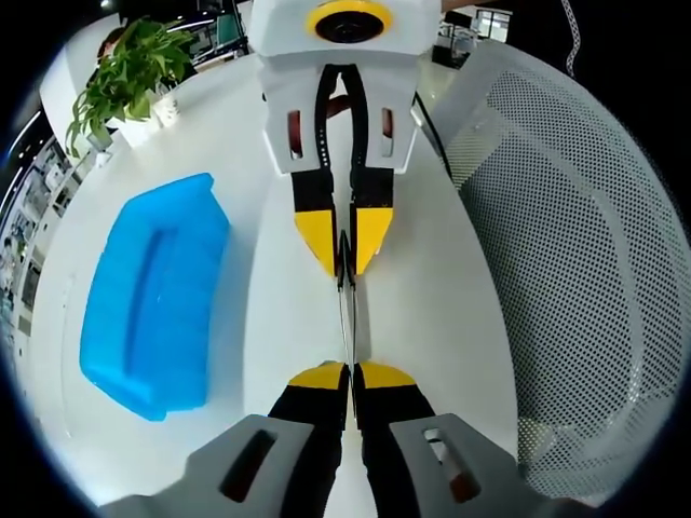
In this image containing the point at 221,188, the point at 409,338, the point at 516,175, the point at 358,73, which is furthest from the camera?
the point at 221,188

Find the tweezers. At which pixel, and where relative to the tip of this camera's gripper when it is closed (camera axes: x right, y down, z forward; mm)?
(346, 308), offset (-6, -28, 26)

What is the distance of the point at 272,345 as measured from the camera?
0.130 meters

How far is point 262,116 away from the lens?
28.6 cm

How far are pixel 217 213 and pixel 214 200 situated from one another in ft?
0.037

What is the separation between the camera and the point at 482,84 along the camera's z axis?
0.560ft

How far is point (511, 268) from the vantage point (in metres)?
0.162

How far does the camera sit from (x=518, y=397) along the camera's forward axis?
0.118 metres

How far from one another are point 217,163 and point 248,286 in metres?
0.183

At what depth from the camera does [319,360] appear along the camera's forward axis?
0.125m

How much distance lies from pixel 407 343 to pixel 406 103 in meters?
0.137

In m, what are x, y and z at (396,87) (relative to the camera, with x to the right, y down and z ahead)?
(0.024, -0.089, 0.091)

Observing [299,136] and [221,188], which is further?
[221,188]

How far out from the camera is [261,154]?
0.228 metres

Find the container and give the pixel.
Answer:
[151, 297]

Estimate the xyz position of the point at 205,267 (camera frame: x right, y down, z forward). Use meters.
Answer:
(-0.101, 0.005, 0.138)

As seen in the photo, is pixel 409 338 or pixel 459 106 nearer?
pixel 409 338

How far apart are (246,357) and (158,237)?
0.532ft

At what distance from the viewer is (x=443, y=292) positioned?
5.65 inches
